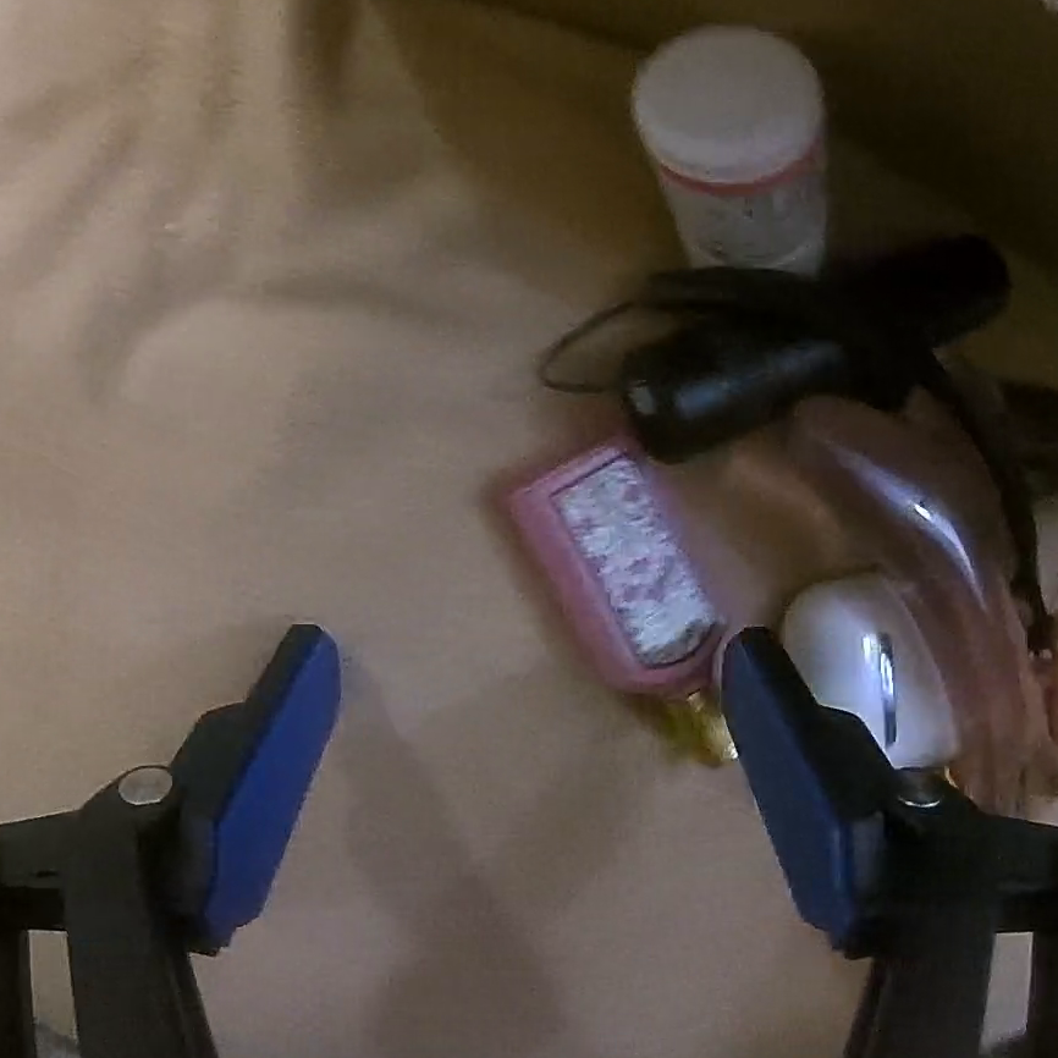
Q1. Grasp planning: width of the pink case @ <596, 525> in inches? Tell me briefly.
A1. 0.8 in or so.

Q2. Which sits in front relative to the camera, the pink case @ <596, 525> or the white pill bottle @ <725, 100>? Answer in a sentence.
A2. The white pill bottle is closer.

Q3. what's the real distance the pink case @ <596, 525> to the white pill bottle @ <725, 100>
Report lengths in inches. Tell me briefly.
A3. roughly 2.5 in

